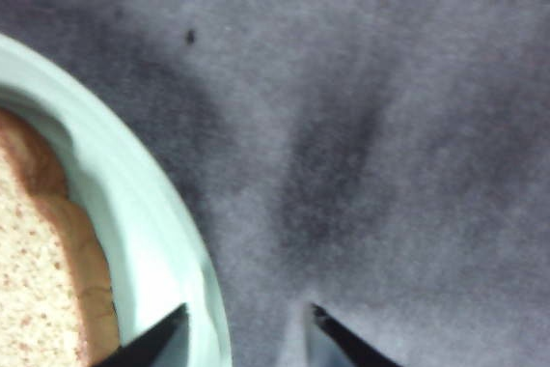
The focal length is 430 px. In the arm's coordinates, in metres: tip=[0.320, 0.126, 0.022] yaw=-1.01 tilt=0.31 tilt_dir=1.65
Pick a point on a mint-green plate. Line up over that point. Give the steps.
Mint-green plate: at (146, 229)
Spot straight below the gripper: (257, 301)
Error right in the picture ≈ -0.036 m
Error up in the picture ≈ 0.024 m
Picture right, in the arm's axes = (cos(yaw), sin(yaw)) = (cos(-1.01), sin(-1.01)) = (0.532, -0.847)
Picture up, in the arm's axes = (-sin(yaw), cos(yaw)) = (0.847, 0.532)
Move = error right × picture right + error up × picture up = -0.036 × (0.532, -0.847) + 0.024 × (0.847, 0.532) = (0.001, 0.043) m
Goal = tip + move = (0.320, 0.126) + (0.001, 0.043) = (0.321, 0.169) m
Distance to move = √(0.001² + 0.043²) = 0.043 m
Lined up before the move (within 0.02 m)? 0.043 ≥ 0.02, so no
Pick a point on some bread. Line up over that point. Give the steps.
Bread: at (23, 321)
Spot straight below the gripper: (257, 301)
Error right in the picture ≈ -0.071 m
Error up in the picture ≈ -0.006 m
Picture right, in the arm's axes = (cos(yaw), sin(yaw)) = (cos(-1.01), sin(-1.01)) = (0.532, -0.847)
Picture up, in the arm's axes = (-sin(yaw), cos(yaw)) = (0.847, 0.532)
Move = error right × picture right + error up × picture up = -0.071 × (0.532, -0.847) + (-0.006) × (0.847, 0.532) = (-0.043, 0.057) m
Goal = tip + move = (0.320, 0.126) + (-0.043, 0.057) = (0.277, 0.183) m
Distance to move = √((-0.043)² + 0.057²) = 0.071 m
Lined up before the move (within 0.02 m)? 0.071 ≥ 0.02, so no
